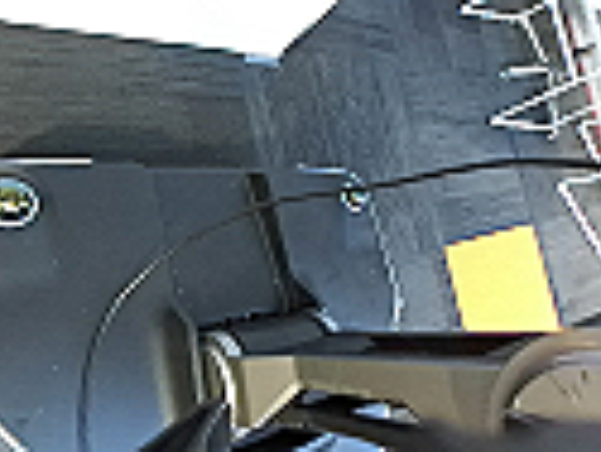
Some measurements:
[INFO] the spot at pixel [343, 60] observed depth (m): 1.3
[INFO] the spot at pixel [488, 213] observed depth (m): 1.6
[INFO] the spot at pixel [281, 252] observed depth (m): 0.7
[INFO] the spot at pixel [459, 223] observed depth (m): 1.5
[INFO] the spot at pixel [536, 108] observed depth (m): 2.0
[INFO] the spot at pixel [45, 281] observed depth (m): 0.5
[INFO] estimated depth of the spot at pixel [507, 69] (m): 2.0
